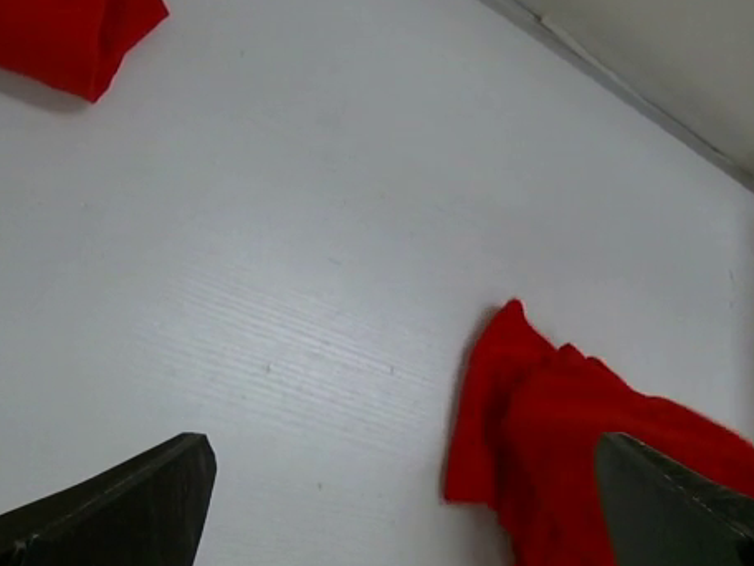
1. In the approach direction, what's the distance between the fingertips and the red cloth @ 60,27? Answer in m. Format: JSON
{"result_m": 0.259}
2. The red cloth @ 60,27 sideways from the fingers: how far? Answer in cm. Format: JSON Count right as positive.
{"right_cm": -17.8}
